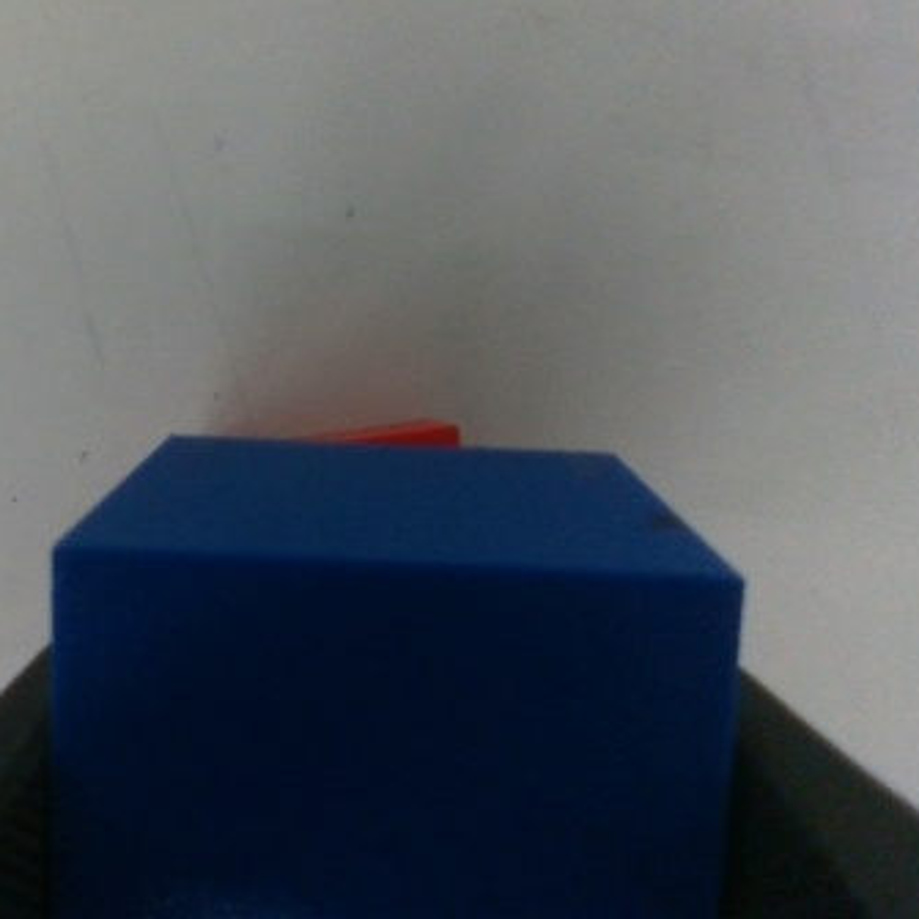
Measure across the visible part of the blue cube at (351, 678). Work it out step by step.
Physical size: about 5.8 cm
Edges: (53, 678), (736, 678)
Size in the image = 736 - 53 = 683 px
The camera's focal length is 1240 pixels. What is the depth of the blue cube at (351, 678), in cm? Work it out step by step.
Depth = focal length * physical size / size in the image = 1240 * 5.8 / 683 = 10.5 cm
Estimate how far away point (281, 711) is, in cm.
10.9
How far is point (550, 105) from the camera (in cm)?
24.9
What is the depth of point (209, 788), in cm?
10.8
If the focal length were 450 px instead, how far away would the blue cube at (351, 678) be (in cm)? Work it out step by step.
Depth = focal length * physical size / size in the image = 450 * 5.8 / 683 = 3.8 cm
